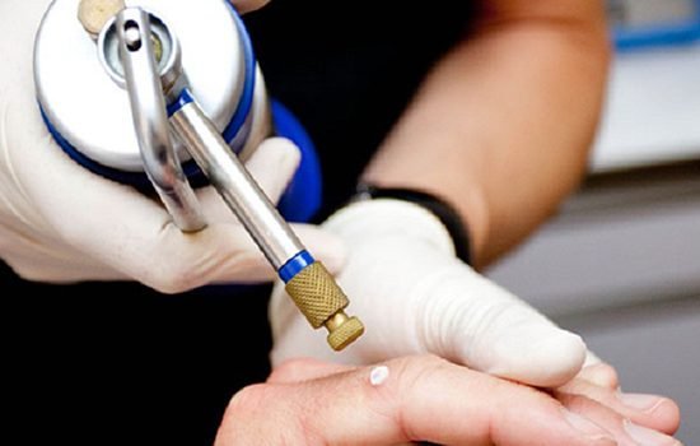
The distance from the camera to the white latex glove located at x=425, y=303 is 53.4cm.
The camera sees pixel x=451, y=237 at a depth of 62.2cm.
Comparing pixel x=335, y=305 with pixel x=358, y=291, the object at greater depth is pixel x=358, y=291.
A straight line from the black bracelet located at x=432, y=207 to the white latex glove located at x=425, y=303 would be 10.0cm long.
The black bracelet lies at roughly 62.7cm from the camera.
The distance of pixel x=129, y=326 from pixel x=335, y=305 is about 24.4cm.
